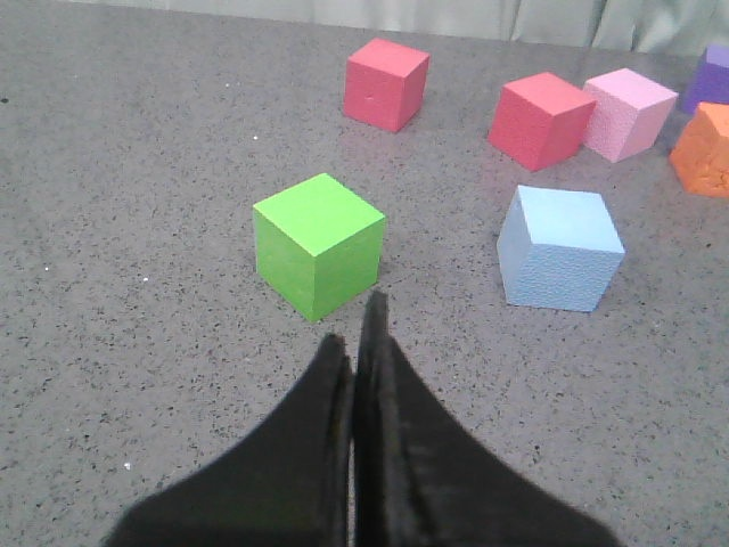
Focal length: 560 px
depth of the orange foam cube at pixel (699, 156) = 19.5 in
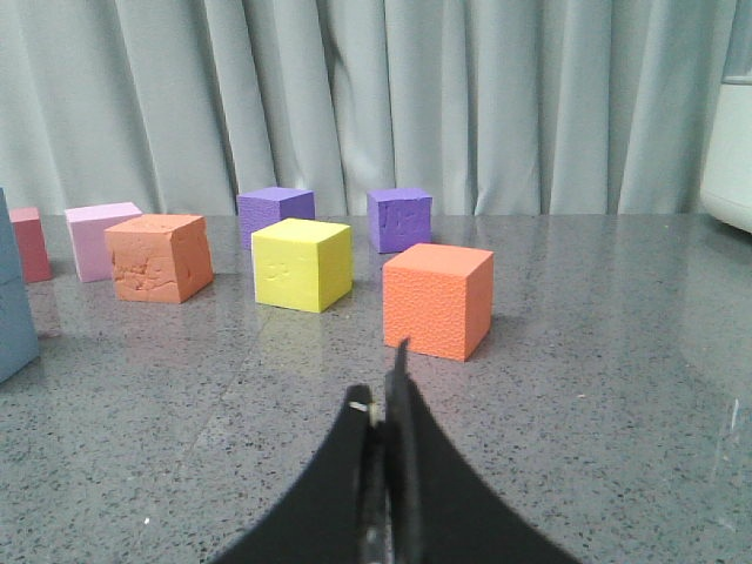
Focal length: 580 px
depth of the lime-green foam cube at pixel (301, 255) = 17.8 in
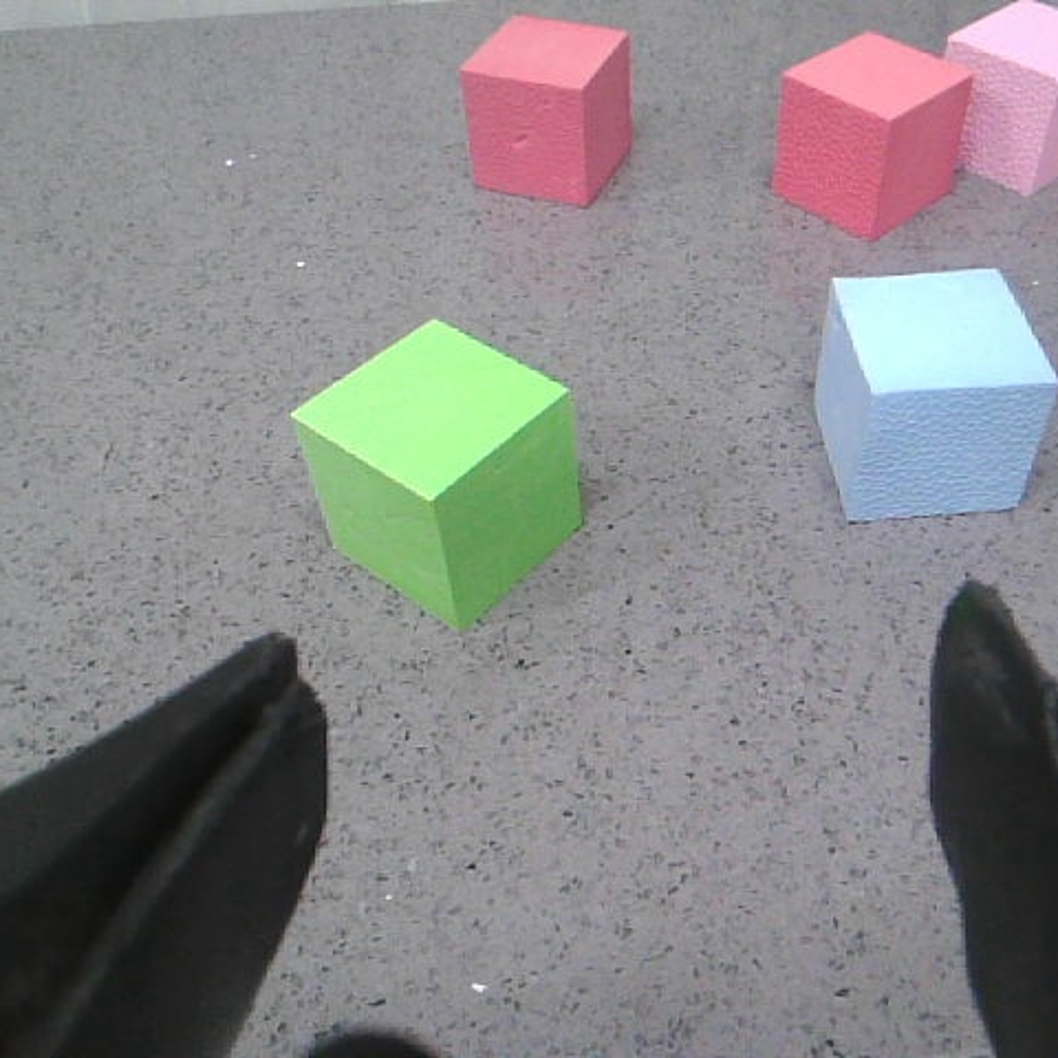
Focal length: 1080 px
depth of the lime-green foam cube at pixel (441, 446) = 12.3 in
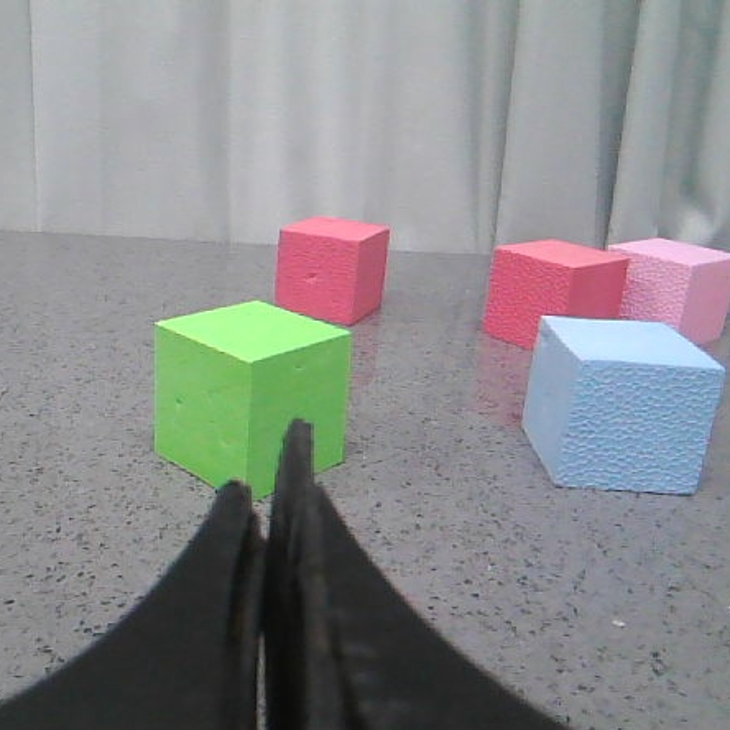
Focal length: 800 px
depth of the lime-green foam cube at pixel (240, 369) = 12.0 in
